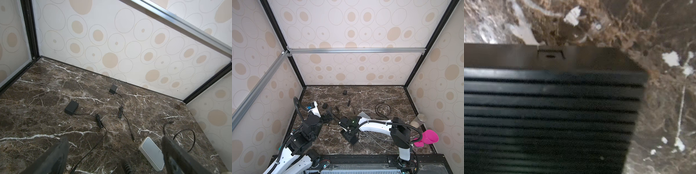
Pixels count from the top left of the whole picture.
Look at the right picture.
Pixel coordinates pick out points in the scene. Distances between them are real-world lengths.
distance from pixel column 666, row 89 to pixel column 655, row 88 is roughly 0.7 centimeters
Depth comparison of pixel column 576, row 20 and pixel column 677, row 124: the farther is pixel column 677, row 124.
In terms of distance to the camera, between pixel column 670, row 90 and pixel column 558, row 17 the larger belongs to pixel column 670, row 90.
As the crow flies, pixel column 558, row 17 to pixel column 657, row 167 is 11.9 centimeters.
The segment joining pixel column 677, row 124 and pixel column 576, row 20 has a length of 9.2 centimeters.
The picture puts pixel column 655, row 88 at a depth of 13.2 centimeters.
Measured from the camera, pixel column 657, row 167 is 15.0 centimeters away.
